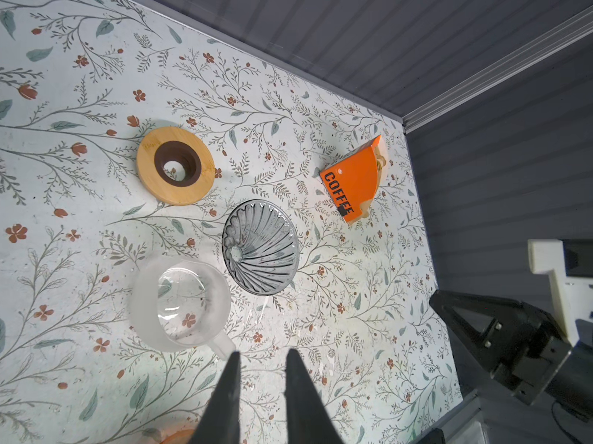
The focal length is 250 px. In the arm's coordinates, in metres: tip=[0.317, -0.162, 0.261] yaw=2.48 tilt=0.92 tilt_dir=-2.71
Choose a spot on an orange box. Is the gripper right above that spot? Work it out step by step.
Orange box: at (353, 178)
Where the gripper would land: (152, 329)
Error right in the picture ≈ 0.306 m
Error up in the picture ≈ 0.233 m
Picture right, in the arm's axes = (cos(yaw), sin(yaw)) = (cos(2.48), sin(2.48)) = (-0.789, 0.614)
Picture up, in the arm's axes = (-sin(yaw), cos(yaw)) = (-0.614, -0.789)
Move = error right * picture right + error up * picture up = 0.306 * (-0.789, 0.614) + 0.233 * (-0.614, -0.789) = (-0.384, 0.004) m
Goal = tip + move = (0.317, -0.162) + (-0.384, 0.004) = (-0.067, -0.158) m
Distance to move = sqrt((-0.384)^2 + 0.004^2) = 0.384 m
Lined up (within 0.02 m)? 0.384 >= 0.02, so no
